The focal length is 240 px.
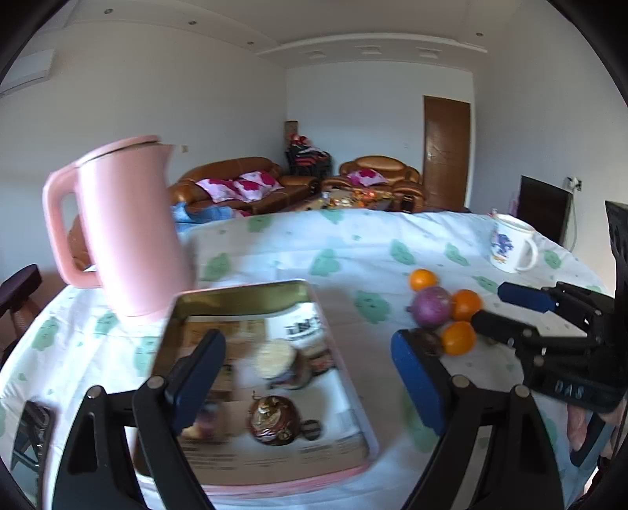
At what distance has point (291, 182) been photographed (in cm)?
336.7

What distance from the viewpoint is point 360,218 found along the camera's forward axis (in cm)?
43.1

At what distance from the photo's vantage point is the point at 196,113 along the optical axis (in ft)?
7.508

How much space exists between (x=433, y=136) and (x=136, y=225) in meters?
4.469

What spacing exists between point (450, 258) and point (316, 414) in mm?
384

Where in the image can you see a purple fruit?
(432, 307)

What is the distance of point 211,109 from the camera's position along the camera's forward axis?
2.485 m

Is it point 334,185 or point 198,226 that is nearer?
point 198,226

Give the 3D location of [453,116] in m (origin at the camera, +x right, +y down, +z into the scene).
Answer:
(2.541, -2.636, 2.949)

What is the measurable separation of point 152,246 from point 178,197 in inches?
91.35

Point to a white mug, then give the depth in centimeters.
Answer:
(510,245), 32.6 centimeters

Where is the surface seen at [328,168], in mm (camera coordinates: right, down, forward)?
(394, -1834, 4128)

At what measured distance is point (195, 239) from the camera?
1.281 feet

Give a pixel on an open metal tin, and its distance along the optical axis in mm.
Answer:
[240, 292], 255 mm

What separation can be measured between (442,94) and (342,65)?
1.873 metres

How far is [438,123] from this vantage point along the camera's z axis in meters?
3.132

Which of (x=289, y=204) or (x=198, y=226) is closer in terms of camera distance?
(x=198, y=226)

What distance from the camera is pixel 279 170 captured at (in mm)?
3624

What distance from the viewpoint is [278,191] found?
2955 millimetres

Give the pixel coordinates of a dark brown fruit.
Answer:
(428,341)

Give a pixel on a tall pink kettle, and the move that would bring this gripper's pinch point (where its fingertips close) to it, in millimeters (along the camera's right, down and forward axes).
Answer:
(130, 232), offset (-204, -77, 90)

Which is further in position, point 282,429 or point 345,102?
point 345,102
